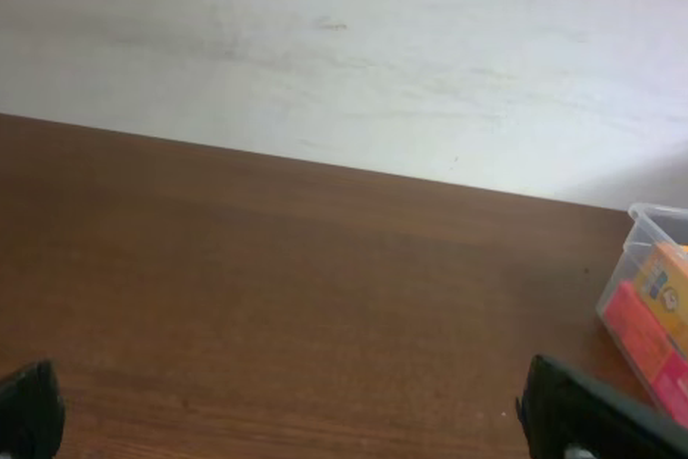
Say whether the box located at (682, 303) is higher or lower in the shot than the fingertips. higher
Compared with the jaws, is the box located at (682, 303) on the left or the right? right
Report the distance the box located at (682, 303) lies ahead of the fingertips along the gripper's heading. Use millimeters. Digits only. 194
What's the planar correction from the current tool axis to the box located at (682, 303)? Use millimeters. right 265, then down 125
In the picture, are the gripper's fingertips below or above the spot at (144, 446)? above
